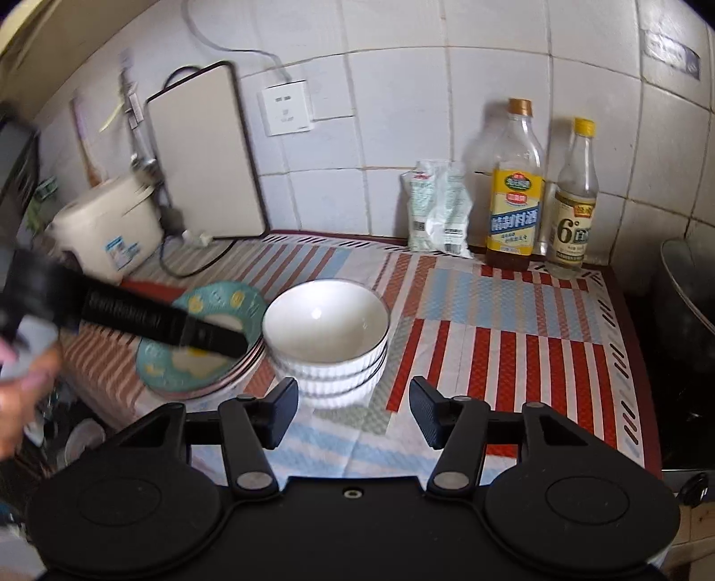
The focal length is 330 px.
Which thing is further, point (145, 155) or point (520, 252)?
point (145, 155)

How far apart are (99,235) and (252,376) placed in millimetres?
498

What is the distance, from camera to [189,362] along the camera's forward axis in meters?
0.39

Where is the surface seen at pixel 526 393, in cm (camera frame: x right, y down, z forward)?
(19.0, 9.0, 32.0)

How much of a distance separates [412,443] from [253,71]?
1.981 ft

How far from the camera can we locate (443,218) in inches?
19.45

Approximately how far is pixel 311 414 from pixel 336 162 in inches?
16.31

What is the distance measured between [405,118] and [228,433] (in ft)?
1.65

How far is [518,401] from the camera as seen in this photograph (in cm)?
31.4

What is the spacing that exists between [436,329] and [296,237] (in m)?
0.35

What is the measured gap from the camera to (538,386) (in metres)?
0.32

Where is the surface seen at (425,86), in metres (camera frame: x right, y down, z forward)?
(0.106, -0.326, 0.397)

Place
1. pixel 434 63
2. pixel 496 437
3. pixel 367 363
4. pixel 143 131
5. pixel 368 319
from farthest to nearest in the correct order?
1. pixel 143 131
2. pixel 434 63
3. pixel 368 319
4. pixel 367 363
5. pixel 496 437

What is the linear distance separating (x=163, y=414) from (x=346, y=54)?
0.52 meters

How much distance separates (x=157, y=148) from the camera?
592 millimetres

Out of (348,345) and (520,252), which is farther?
(520,252)

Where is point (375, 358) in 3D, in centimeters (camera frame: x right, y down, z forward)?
(2.0, 4.2, 28.9)

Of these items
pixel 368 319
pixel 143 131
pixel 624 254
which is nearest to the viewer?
pixel 368 319

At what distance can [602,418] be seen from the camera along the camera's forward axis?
0.27m

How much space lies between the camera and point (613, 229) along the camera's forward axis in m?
0.42

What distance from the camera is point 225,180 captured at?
0.59 m

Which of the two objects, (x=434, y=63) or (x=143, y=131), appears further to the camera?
(x=143, y=131)

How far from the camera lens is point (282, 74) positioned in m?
0.44
